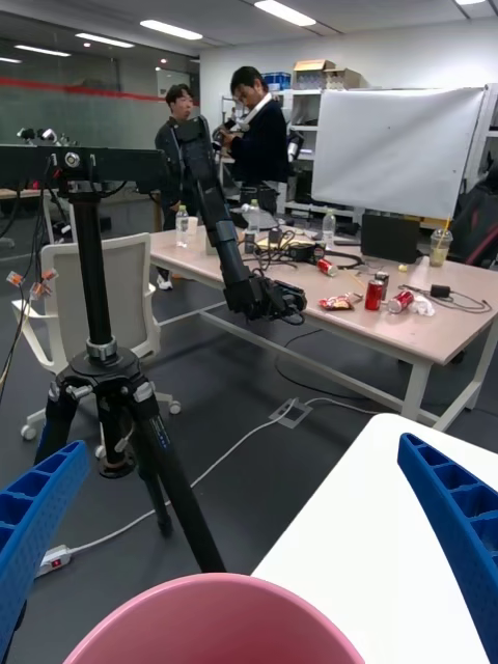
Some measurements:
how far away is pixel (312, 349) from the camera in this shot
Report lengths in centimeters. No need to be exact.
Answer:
~274 cm
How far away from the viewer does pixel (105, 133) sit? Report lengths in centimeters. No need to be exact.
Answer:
~687 cm
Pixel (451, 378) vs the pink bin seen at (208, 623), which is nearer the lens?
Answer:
The pink bin seen at (208, 623)
